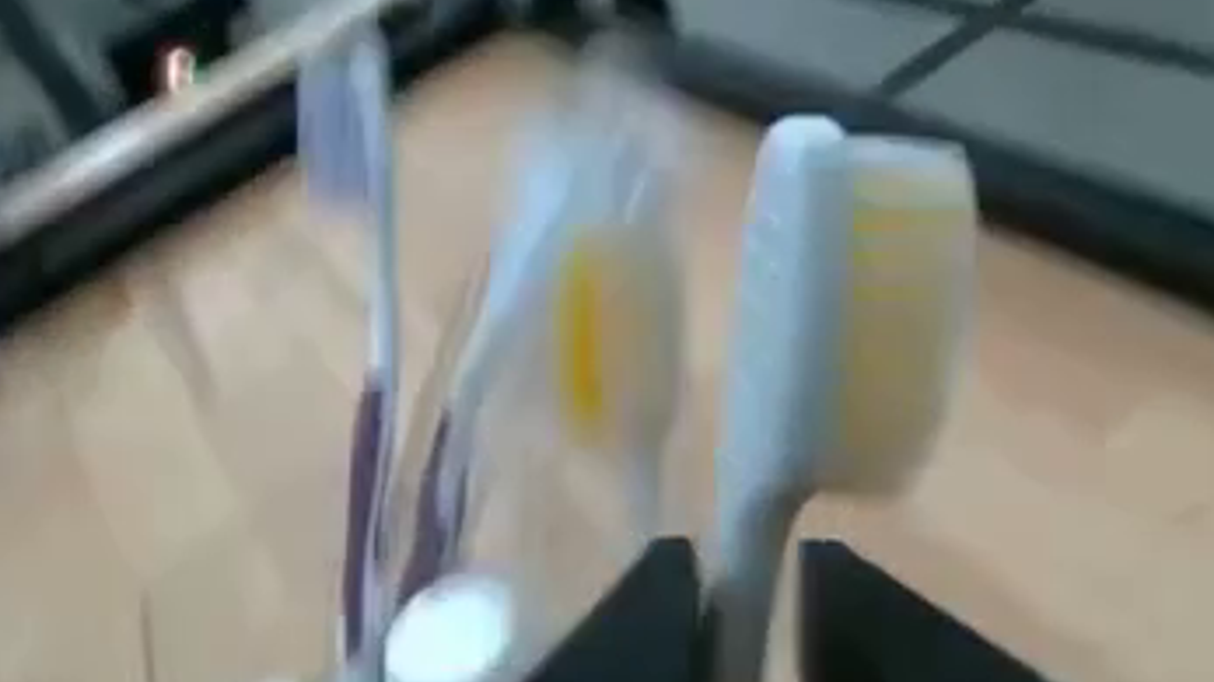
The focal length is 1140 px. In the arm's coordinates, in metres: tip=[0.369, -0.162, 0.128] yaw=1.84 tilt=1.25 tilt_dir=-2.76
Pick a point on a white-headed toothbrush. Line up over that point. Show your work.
White-headed toothbrush: at (806, 334)
Spot straight below the gripper: (763, 590)
Offset right in the image ≈ 0.011 m
Offset up in the image ≈ 0.000 m
Image right, in the arm's axes = (cos(yaw), sin(yaw)) = (cos(1.84), sin(1.84)) = (-0.266, 0.964)
Image up, in the arm's axes = (-sin(yaw), cos(yaw)) = (-0.964, -0.266)
Move = offset right * image right + offset up * image up = 0.011 * (-0.266, 0.964) + 0.000 * (-0.964, -0.266) = (-0.003, 0.011) m
New position = tip + move = (0.369, -0.162) + (-0.003, 0.011) = (0.366, -0.151) m
Length of the move = sqrt((-0.003)^2 + 0.011^2) = 0.011 m
Already lined up (within 0.02 m)? 0.011 < 0.02, so yes
